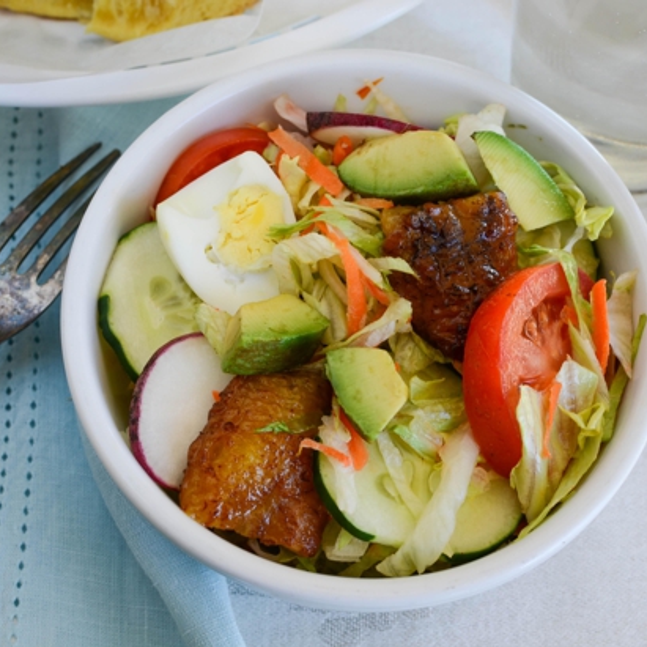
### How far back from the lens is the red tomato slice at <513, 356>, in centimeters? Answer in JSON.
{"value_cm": 32.7}

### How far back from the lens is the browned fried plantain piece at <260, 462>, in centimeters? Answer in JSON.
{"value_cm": 32.5}

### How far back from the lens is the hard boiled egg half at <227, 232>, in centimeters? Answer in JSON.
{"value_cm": 36.6}

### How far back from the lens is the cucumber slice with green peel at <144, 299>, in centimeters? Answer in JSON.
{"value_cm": 36.1}

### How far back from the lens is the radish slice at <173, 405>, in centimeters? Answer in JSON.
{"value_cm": 34.0}

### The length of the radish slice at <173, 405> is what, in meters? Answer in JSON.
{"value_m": 0.041}

